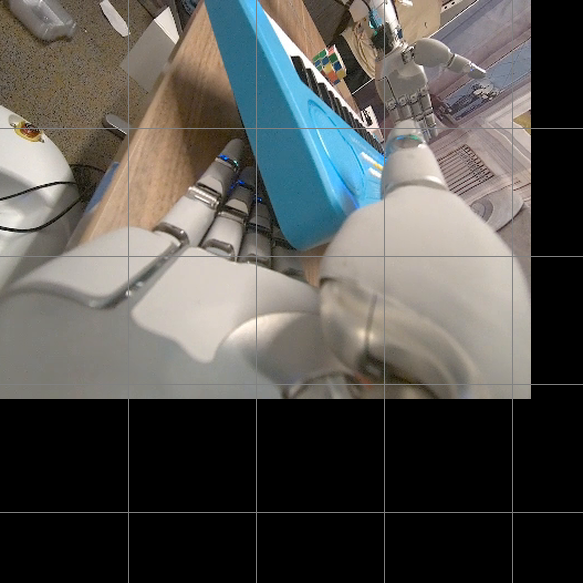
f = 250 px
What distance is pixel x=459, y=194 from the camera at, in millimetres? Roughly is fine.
649
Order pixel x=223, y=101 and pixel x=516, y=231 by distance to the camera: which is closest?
pixel x=223, y=101
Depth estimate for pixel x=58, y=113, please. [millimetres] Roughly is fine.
900
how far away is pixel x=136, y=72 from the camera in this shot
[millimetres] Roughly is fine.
1146
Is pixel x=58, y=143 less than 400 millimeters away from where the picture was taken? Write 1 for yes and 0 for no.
0
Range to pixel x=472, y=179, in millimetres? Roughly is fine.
642
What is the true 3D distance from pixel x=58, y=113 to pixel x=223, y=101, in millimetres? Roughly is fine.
929
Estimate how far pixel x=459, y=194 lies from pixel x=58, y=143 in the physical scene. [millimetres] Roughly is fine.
1222
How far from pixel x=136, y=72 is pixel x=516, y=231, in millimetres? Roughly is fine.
1417
